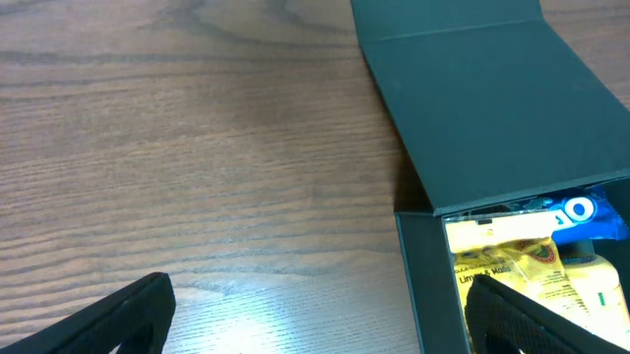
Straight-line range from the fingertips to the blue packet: 29.3 centimetres.
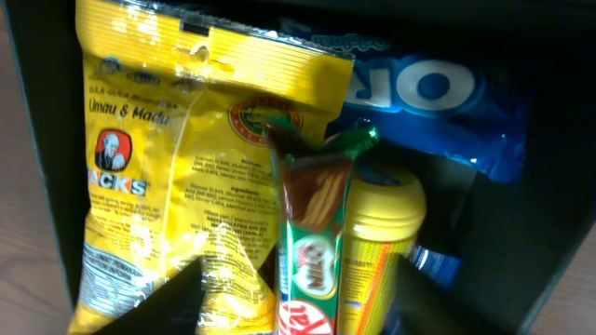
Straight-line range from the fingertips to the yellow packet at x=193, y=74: 9.0 centimetres.
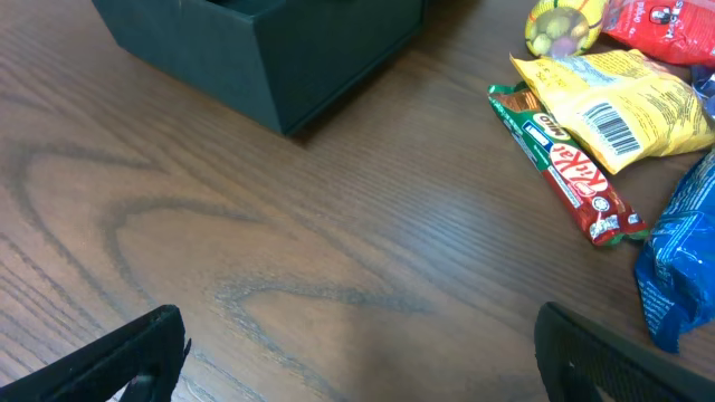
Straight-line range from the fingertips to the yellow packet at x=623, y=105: 23.4 centimetres.
